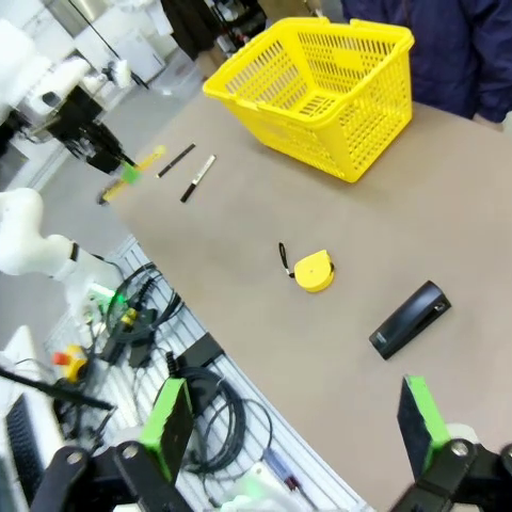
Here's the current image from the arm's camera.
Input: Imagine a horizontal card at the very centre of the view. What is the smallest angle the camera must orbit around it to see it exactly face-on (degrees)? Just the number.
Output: 43
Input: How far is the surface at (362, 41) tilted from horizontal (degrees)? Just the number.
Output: 87
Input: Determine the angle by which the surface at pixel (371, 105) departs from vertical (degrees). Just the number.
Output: 11
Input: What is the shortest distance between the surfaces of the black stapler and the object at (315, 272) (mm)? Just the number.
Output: 125
